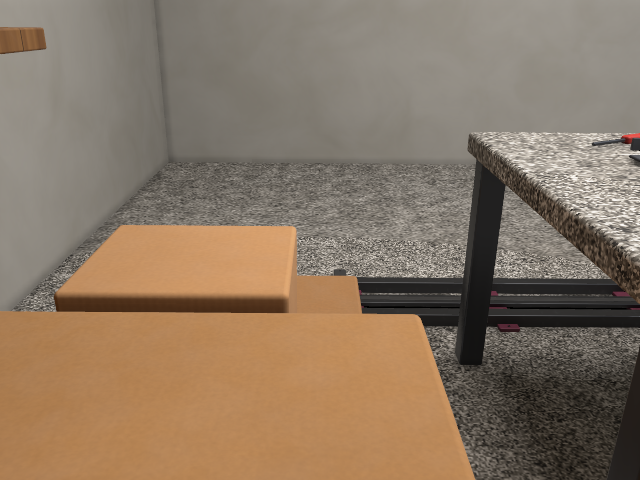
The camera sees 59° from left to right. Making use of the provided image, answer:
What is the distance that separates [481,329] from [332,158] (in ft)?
7.402

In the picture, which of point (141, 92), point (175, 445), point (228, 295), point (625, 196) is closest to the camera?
point (175, 445)

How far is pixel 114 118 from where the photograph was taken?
2604 millimetres

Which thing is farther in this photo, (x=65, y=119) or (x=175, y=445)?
(x=65, y=119)

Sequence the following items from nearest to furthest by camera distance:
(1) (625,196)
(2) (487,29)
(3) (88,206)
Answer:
1. (1) (625,196)
2. (3) (88,206)
3. (2) (487,29)

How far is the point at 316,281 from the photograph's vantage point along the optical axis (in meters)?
1.162

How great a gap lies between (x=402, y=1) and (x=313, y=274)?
1.978 m

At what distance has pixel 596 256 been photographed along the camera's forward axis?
28.13 inches

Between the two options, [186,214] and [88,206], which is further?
[186,214]

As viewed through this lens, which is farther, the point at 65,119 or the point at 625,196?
the point at 65,119

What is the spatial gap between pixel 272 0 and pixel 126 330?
2970 millimetres

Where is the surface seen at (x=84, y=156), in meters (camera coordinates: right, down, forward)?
(-0.952, -0.337, 2.274)

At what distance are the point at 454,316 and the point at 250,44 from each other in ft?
7.495

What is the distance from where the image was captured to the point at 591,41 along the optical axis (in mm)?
3290

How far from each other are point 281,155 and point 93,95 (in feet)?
4.509

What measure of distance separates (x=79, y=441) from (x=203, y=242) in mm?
443

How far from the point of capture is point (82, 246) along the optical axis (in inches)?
87.65

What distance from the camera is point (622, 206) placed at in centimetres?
79.9

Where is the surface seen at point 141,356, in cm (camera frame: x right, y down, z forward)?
(-18.3, 12.0, 57.8)

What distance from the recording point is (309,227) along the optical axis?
245.1cm

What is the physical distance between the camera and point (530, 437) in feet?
4.020

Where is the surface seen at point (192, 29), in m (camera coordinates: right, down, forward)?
(-0.740, -1.221, 3.264)

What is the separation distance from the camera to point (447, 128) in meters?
3.474
